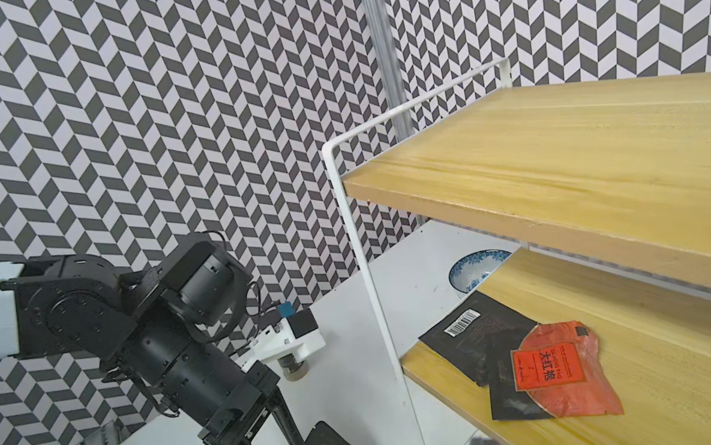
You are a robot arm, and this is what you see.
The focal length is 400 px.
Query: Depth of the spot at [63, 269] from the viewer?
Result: 0.347 meters
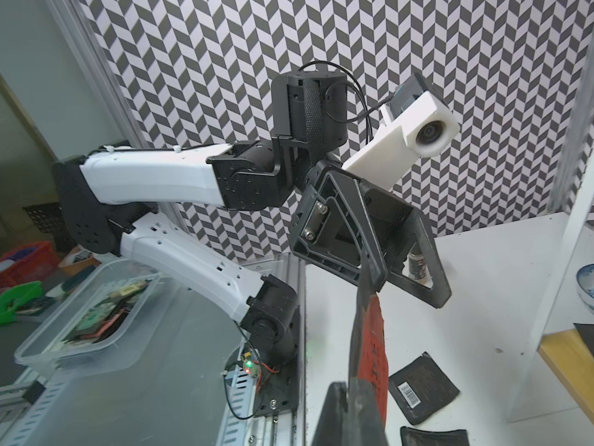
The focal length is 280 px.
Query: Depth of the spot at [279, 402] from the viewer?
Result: 0.426 meters
